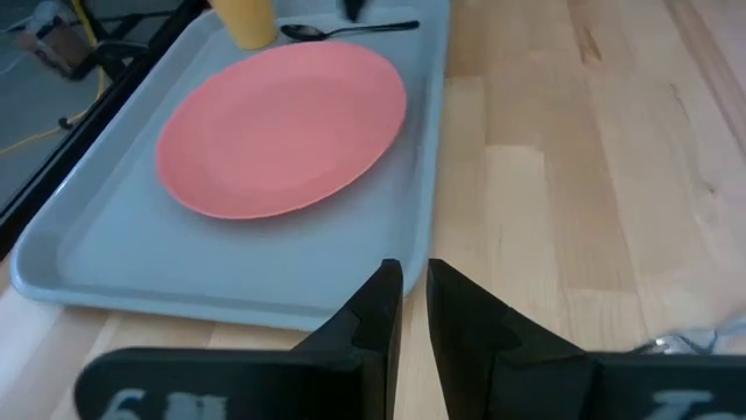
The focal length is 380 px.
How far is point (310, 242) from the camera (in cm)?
30.7
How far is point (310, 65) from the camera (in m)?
0.438
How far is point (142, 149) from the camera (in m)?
0.420
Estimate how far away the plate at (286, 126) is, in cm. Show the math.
Actual span: about 25.0 cm
Opposite edges: (167, 187), (396, 72)
Apparent span = sqrt((396 - 167)^2 + (187 - 72)^2) = 256 px
Distance from the camera = focal length * actual span / apparent span = 380 * 25.0 / 256 = 37.1 cm
